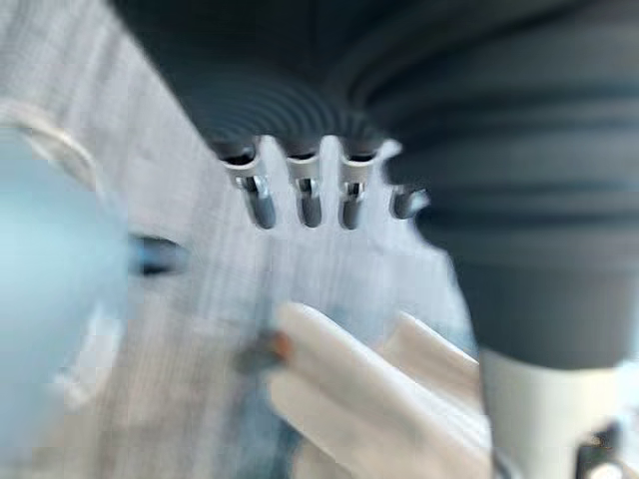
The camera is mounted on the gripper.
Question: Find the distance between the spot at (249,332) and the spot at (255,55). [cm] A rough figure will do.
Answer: Close to 59 cm.

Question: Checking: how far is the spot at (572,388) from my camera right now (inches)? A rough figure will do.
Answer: It's roughly 3 in from the lens.

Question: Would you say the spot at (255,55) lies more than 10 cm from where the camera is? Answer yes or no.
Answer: no

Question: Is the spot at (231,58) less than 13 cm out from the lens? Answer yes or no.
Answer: yes

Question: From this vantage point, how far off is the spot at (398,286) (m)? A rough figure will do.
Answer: 0.80 m.

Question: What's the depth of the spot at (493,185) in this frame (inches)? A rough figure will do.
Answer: Around 2 in.

